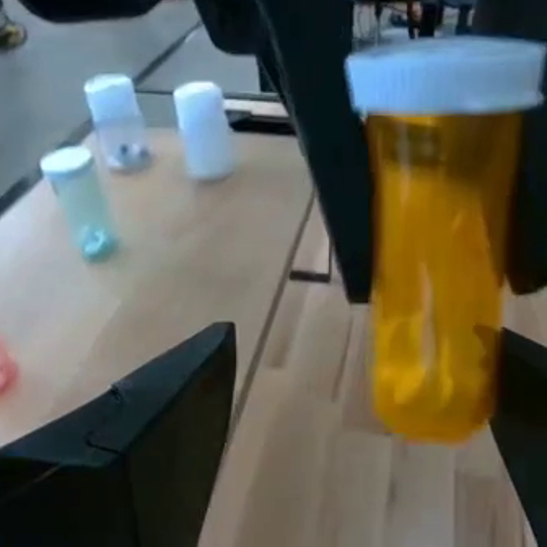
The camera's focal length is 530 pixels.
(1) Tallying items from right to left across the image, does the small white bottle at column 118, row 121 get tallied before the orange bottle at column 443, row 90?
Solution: No
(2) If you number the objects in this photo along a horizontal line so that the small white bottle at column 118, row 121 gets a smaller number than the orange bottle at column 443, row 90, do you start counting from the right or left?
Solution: Left
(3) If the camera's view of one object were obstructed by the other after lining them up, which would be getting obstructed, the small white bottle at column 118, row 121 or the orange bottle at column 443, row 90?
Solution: The small white bottle
